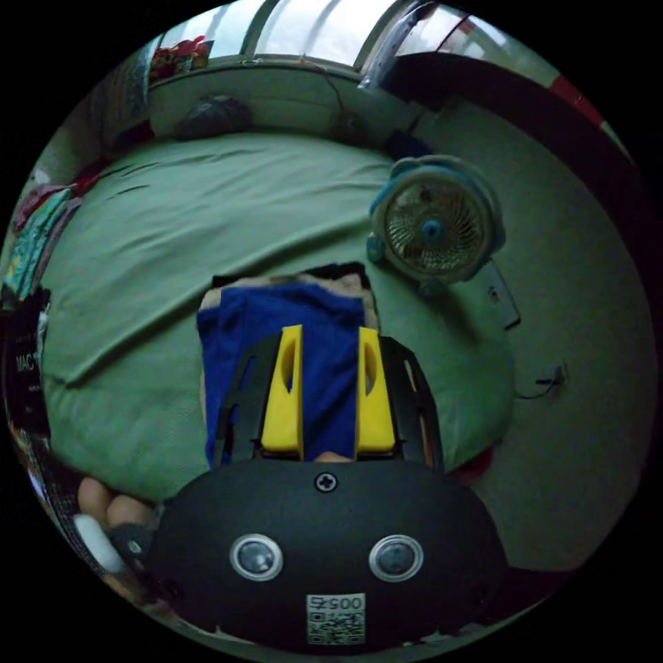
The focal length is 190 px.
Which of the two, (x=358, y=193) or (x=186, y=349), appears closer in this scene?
(x=186, y=349)

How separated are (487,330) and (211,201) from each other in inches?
35.42

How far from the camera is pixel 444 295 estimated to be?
478mm

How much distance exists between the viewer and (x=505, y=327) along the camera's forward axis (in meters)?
0.555

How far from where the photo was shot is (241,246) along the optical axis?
36.2 cm

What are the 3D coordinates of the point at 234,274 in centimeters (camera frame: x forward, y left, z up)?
(33.4, 19.4, 11.9)

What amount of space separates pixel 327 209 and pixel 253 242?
241mm

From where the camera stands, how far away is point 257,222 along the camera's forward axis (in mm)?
396

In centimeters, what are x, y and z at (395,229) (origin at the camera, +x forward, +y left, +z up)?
(39.3, -13.9, 24.4)

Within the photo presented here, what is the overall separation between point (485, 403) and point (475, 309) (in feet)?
0.934

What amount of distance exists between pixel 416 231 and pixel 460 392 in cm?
38.8

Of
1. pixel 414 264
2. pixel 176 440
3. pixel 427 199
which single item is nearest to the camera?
pixel 176 440

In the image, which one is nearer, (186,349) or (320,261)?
(186,349)

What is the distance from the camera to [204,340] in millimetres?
259

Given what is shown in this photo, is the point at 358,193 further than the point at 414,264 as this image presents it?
Yes

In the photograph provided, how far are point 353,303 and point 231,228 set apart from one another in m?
0.341

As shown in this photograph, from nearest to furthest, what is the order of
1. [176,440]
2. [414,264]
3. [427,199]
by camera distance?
[176,440], [427,199], [414,264]

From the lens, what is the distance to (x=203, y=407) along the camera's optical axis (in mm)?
249

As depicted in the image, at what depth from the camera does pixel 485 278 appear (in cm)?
60.9

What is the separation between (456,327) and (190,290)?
61.8cm

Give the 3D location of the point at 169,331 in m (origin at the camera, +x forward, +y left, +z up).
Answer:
(0.269, 0.294, 0.009)

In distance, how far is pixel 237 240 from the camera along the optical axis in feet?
1.197

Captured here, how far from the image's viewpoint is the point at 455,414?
0.373m
